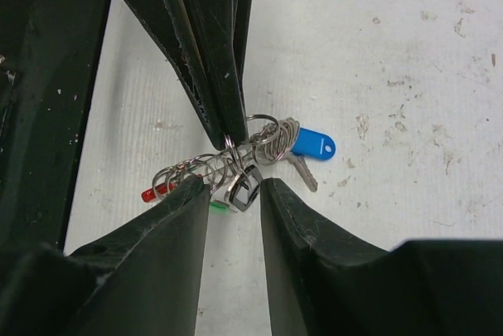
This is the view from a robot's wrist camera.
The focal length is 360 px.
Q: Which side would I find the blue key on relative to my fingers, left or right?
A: right
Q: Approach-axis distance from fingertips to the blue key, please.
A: 9.8 cm
